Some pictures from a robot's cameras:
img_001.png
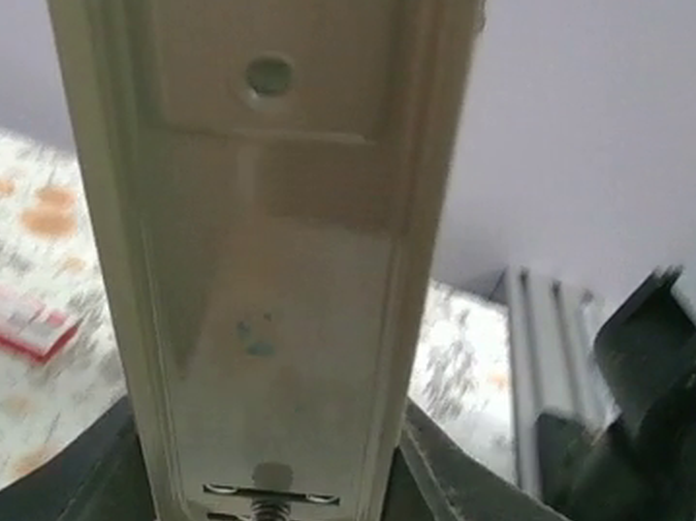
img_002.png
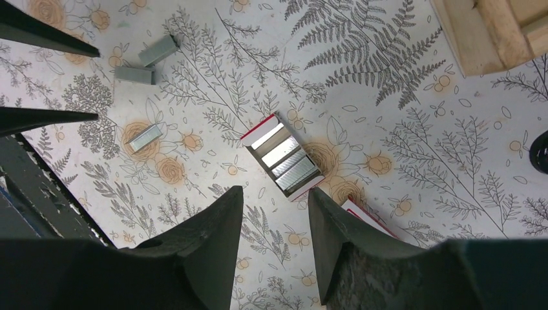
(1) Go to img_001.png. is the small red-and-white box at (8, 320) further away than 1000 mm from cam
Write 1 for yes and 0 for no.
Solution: 0
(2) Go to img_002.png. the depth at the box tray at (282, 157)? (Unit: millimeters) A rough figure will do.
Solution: 254 mm
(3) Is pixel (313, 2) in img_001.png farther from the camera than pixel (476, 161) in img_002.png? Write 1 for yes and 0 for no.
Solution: 0
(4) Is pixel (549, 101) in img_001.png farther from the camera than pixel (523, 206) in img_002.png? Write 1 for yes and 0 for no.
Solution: 1
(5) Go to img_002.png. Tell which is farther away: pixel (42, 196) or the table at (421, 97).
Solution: pixel (42, 196)
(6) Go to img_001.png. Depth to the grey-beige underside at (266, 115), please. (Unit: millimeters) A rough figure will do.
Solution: 71 mm
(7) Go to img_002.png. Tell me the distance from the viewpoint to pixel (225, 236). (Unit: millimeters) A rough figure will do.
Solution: 98 mm
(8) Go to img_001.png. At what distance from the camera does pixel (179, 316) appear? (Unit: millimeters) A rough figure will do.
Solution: 87 mm
